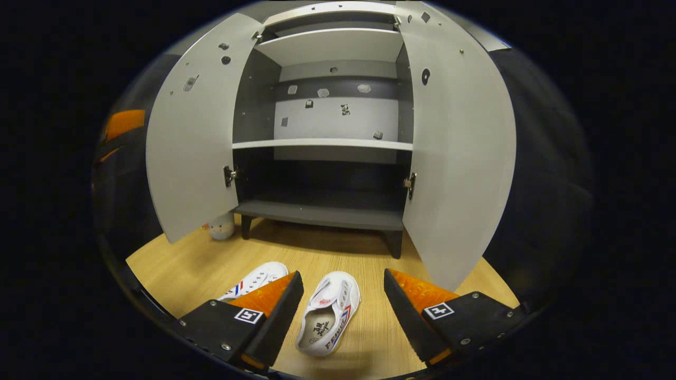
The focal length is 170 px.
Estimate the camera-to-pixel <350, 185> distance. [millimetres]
Its depth is about 643 mm.
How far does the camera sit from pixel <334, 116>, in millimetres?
614 mm, roughly.
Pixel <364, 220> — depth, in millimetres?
Its depth is about 397 mm.
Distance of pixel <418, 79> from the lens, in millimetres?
Depth: 242 mm.
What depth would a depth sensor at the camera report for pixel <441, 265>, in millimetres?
Close to 180 mm.
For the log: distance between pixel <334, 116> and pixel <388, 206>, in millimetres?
Best guess: 452 mm.
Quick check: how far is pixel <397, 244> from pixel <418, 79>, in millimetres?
Estimated: 455 mm.
